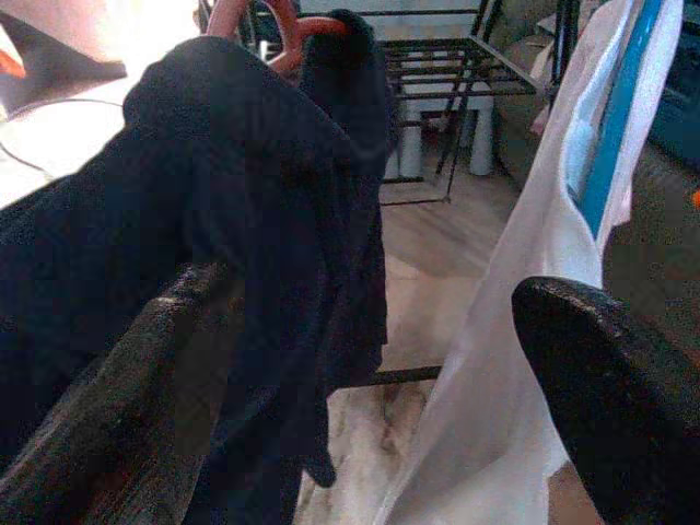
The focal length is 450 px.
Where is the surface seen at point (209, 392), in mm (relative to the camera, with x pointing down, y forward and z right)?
(24, 81, -26)

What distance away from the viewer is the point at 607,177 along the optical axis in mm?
182

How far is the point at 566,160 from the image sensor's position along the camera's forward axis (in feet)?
0.61

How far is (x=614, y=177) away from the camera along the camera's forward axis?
0.18 metres

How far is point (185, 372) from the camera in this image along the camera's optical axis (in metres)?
0.07

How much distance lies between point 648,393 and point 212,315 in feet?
0.23

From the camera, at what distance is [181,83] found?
0.11 metres

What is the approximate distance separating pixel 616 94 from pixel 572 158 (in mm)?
35

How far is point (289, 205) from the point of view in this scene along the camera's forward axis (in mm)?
154

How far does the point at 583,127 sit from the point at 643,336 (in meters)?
0.15

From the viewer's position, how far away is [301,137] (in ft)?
0.47

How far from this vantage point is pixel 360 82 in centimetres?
20.9

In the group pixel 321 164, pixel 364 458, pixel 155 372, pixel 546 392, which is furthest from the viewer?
pixel 364 458

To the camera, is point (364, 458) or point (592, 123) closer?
point (592, 123)

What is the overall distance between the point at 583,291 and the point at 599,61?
0.526 ft

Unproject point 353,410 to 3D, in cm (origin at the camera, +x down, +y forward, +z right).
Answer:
(28.9, 86.3, -0.1)

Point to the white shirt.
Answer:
(515, 360)

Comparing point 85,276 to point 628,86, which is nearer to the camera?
point 85,276
